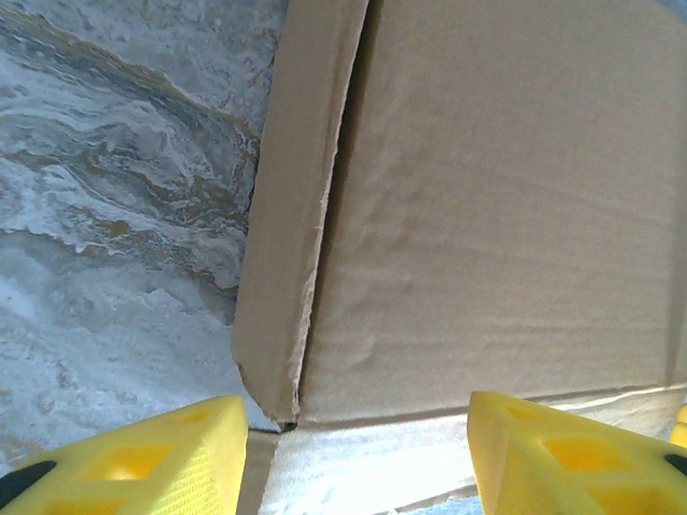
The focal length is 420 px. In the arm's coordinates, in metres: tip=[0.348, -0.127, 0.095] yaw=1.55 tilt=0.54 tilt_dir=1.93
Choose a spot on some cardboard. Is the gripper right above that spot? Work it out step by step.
Cardboard: pixel (468, 211)
Going straight down, the gripper lands at: (304, 361)
Offset right in the image ≈ 0.064 m
Offset up in the image ≈ 0.036 m
Image right, in the arm's axes = (cos(yaw), sin(yaw)) = (cos(1.55), sin(1.55)) = (0.021, 1.000)
Image up, in the arm's axes = (-sin(yaw), cos(yaw)) = (-1.000, 0.021)
Move = offset right * image right + offset up * image up = 0.064 * (0.021, 1.000) + 0.036 * (-1.000, 0.021) = (-0.035, 0.065) m
New position = tip + move = (0.348, -0.127) + (-0.035, 0.065) = (0.313, -0.062) m
Length of the move = sqrt((-0.035)^2 + 0.065^2) = 0.074 m
Lined up (within 0.02 m)? 0.074 >= 0.02, so no
